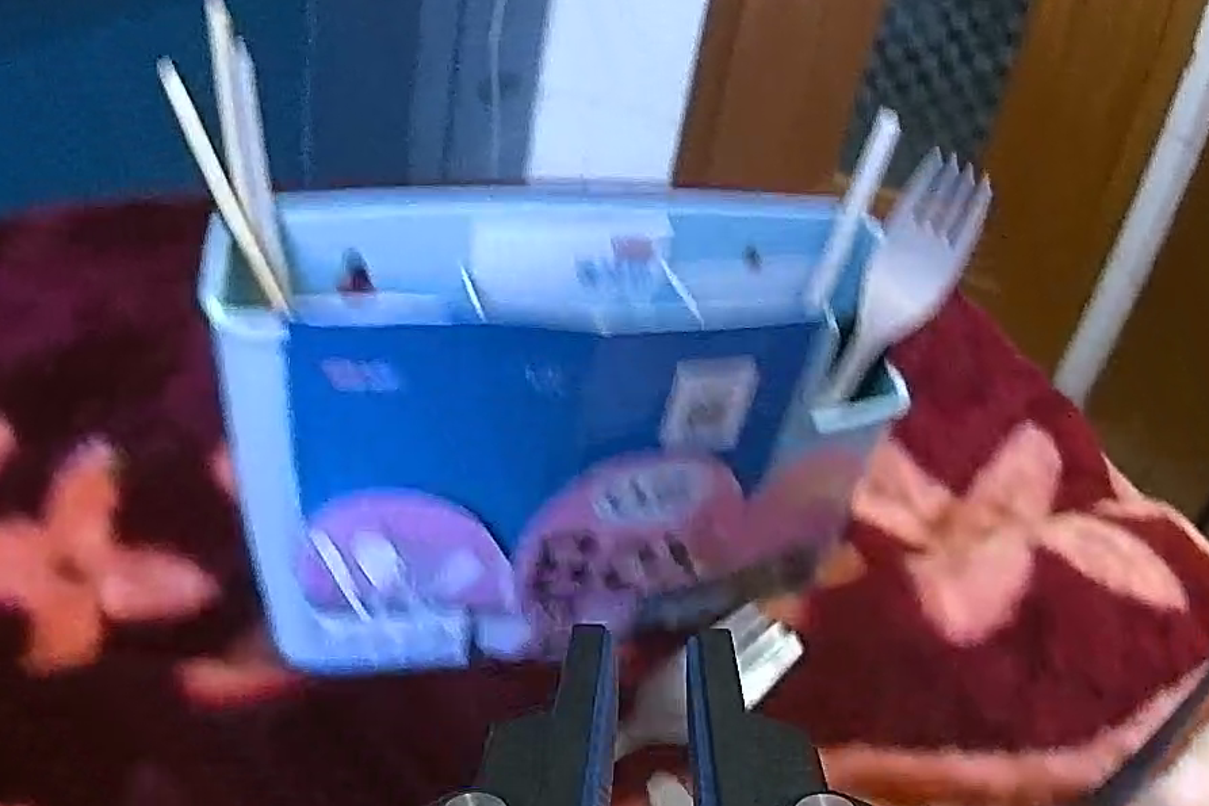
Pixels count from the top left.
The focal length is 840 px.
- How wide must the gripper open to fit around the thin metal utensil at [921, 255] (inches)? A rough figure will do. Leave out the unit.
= 1
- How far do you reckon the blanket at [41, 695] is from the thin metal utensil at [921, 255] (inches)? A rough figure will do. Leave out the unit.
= 11
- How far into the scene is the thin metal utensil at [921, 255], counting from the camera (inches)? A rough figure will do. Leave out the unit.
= 10
